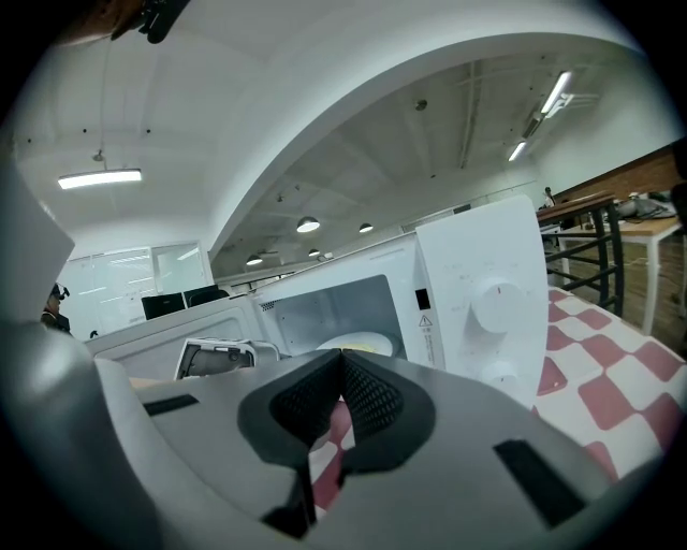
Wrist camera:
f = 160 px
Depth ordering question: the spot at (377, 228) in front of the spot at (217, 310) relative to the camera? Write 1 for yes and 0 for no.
0
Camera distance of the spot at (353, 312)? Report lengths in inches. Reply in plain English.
Around 20.3 inches.
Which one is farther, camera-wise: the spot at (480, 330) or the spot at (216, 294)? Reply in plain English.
The spot at (216, 294) lies farther out.
